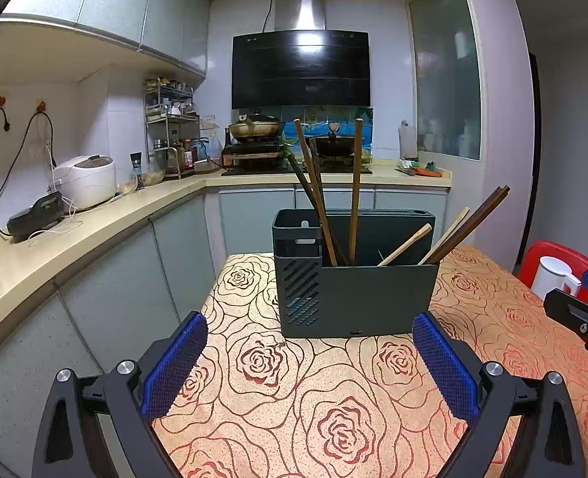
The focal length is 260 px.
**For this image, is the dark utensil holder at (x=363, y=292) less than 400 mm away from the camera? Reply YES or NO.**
YES

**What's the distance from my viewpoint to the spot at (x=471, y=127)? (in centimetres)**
Maybe 83.0 cm.

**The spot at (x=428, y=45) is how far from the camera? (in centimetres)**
Its depth is about 103.9 cm.

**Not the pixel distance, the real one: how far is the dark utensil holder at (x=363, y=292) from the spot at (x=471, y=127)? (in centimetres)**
Roughly 101.2 cm in a straight line.

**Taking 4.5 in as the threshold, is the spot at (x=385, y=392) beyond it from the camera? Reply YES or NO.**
YES

